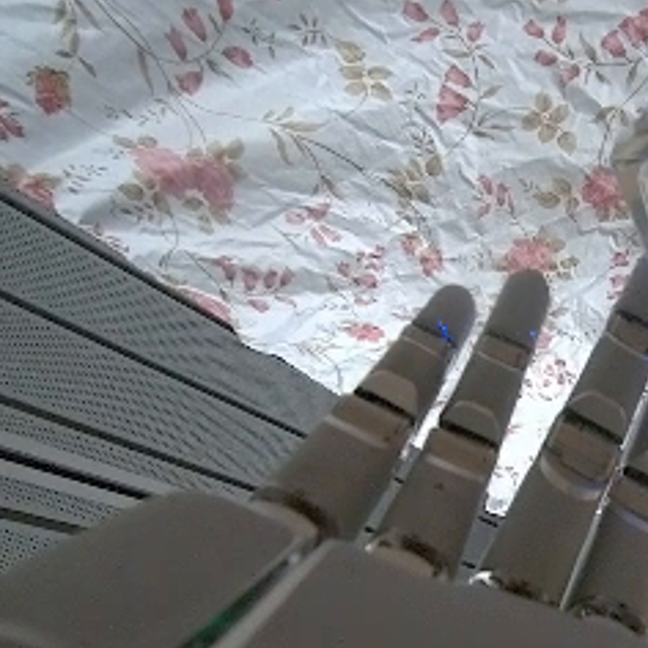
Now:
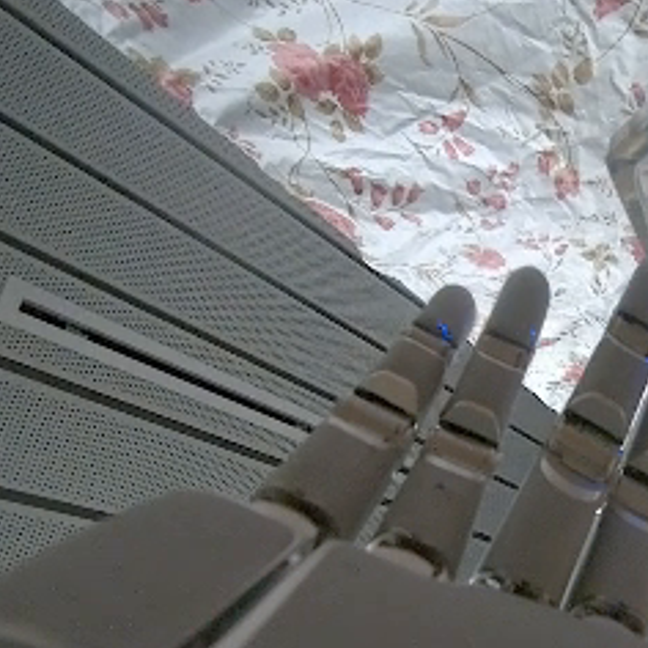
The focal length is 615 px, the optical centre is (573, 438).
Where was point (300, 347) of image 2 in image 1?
[186, 428]
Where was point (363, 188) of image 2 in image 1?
[235, 274]
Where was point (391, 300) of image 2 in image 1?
[278, 375]
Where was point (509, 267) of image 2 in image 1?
[388, 338]
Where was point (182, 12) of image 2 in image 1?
[39, 123]
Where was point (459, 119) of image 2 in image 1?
[324, 210]
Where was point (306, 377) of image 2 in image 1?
[193, 459]
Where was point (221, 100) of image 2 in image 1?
[83, 200]
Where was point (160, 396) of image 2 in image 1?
[24, 493]
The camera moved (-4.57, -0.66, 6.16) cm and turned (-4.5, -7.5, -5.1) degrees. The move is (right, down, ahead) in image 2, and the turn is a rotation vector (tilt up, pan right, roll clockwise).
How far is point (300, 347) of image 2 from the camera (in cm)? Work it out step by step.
Match in image 1: (186, 428)
Lens distortion: small
With the camera's turn undone = (186, 428) rotated by (4.5, 7.5, 5.1) degrees = (293, 353)
Shift in x = 293 − 300 = -7 px, too small to triangulate
Depth ≈ 155.0 cm
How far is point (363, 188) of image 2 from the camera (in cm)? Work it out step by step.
Match in image 1: (235, 274)
Lens distortion: small, but non-square pixels can throw off triangulation
Depth ≈ 70.7 cm
